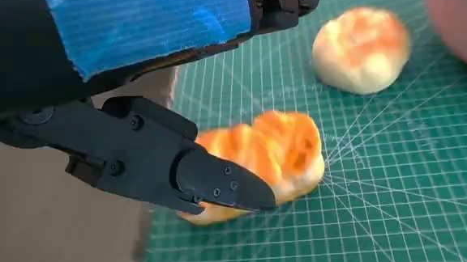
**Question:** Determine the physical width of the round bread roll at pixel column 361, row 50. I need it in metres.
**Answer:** 0.075

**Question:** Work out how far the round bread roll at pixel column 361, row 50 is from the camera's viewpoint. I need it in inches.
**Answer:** 9.8

